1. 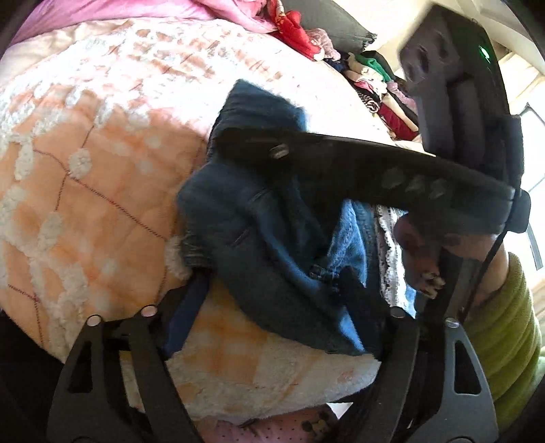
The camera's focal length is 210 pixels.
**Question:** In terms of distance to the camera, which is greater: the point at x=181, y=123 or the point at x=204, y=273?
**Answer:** the point at x=181, y=123

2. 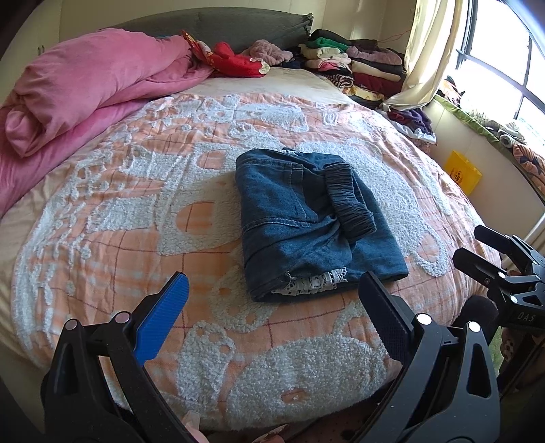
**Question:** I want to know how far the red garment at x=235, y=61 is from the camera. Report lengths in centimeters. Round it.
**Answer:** 81 cm

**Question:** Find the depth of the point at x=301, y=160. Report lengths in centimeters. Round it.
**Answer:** 26 cm

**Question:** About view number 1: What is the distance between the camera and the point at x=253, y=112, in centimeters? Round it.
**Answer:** 9 cm

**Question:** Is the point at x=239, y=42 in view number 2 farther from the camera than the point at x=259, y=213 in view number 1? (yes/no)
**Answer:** yes

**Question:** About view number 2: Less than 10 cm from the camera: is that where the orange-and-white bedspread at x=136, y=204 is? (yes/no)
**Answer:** no

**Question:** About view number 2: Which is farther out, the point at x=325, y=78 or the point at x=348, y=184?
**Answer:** the point at x=325, y=78

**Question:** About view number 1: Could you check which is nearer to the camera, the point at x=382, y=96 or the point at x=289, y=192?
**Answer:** the point at x=289, y=192

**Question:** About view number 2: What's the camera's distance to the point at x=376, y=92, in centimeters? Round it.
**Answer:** 141 cm

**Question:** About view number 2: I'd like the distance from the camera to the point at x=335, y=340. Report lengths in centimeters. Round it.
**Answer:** 17 cm

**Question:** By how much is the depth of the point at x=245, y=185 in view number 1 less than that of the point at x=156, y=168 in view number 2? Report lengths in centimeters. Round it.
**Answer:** 21 cm

